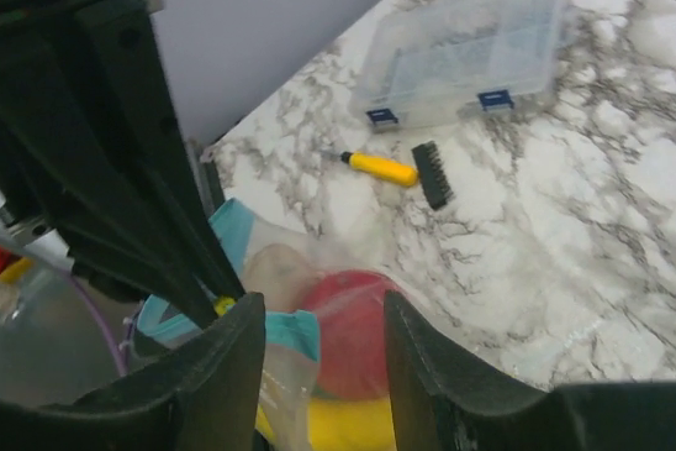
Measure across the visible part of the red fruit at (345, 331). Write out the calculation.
Actual span ≈ 7.1 cm
Edge pixels: (339, 399), (352, 271)
Span in pixels = √((352 - 339)² + (399 - 271)²) = 129 px
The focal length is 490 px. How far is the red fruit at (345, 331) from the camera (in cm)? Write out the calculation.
Distance = focal length · actual span / span in pixels = 490 · 7.1 / 129 = 27.0 cm
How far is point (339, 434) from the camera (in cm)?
26.2
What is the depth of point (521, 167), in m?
0.41
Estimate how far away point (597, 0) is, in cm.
45.3
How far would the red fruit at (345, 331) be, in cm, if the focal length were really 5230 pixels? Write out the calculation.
Distance = focal length · actual span / span in pixels = 5230 · 7.1 / 129 = 287.9 cm
